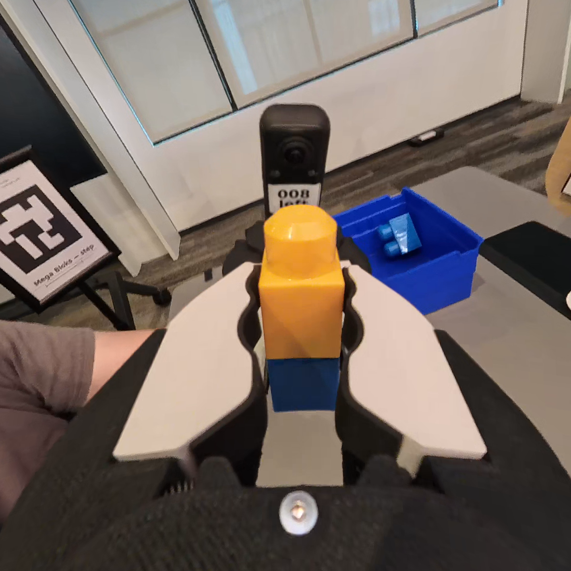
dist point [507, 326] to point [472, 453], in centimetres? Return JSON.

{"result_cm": 42.0}

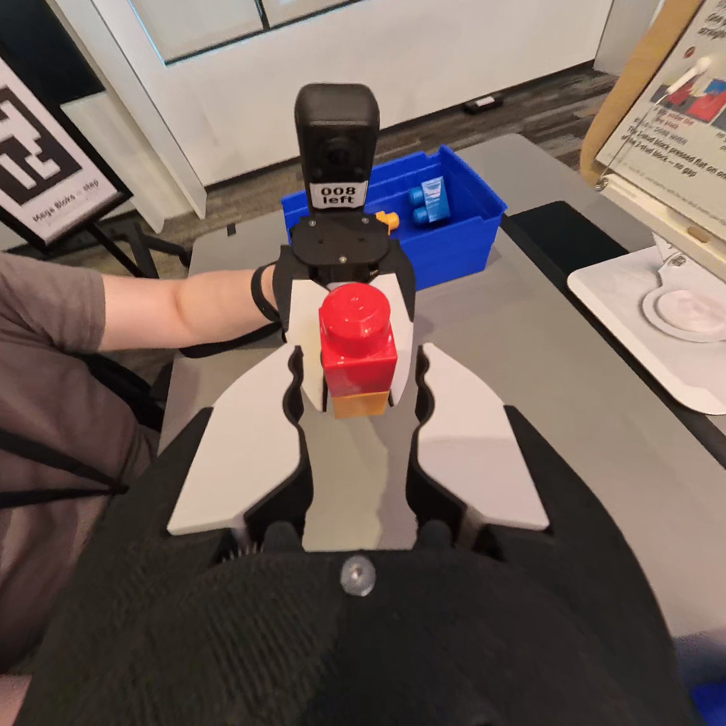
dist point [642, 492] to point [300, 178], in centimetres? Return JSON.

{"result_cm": 276.0}

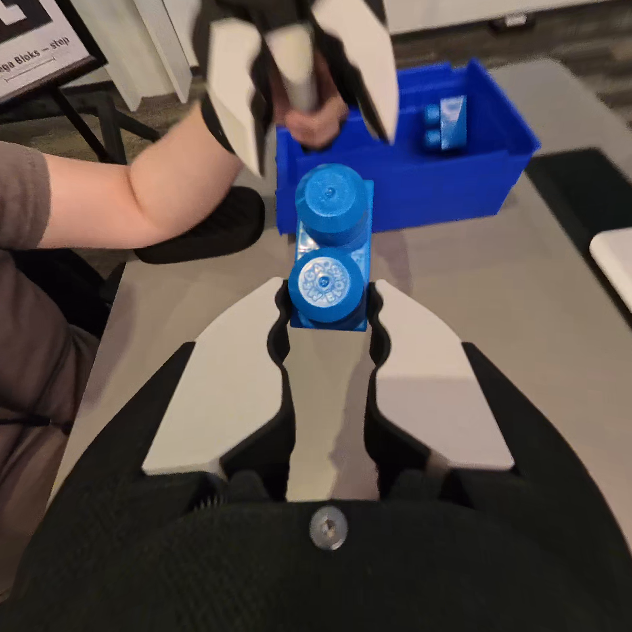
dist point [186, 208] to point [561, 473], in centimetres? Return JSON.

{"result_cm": 41.6}

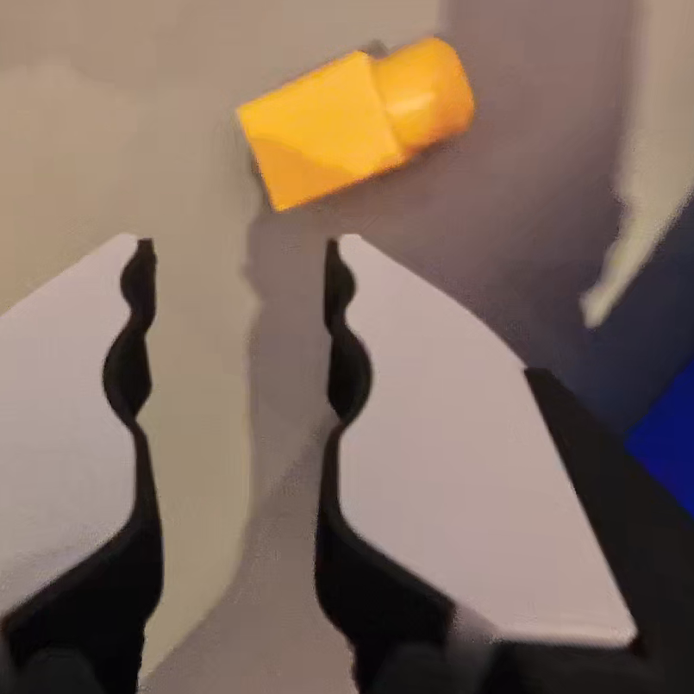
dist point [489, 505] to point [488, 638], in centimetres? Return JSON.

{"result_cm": 1.6}

